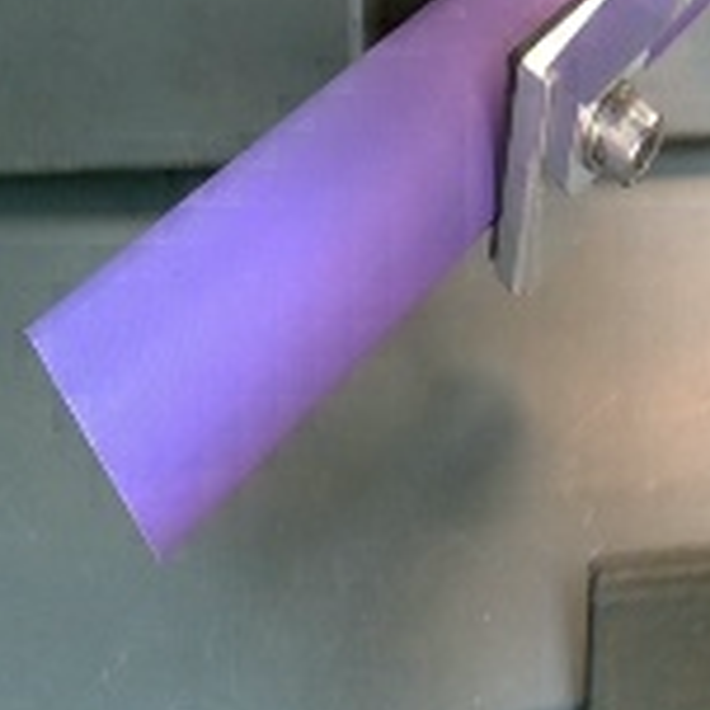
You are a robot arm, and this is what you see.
1. closest to cam between pixel (350, 665) and the long slim purple peg at (298, 275)?
That's the long slim purple peg at (298, 275).
2. Quick one: depth of pixel (317, 237)? I need it in cm.
Around 12.3 centimeters.
3. Find the real distance, not the image one, between the long slim purple peg at (298, 275) and pixel (2, 298). I need it in cm.
Somewhere around 15.8 centimeters.
4. As seen in the photo, which lies farther from the camera: pixel (2, 298) or pixel (350, 369)?
It's pixel (2, 298).
5. Does pixel (176, 35) or pixel (707, 491) sit farther from the camera?
Pixel (176, 35), by depth.
6. What's the range from the camera to pixel (561, 383)? I need it in cm.
The camera is 22.4 centimeters from pixel (561, 383).
7. How far is pixel (707, 491) away from pixel (317, 237)? I need it in cm.
About 14.6 centimeters.
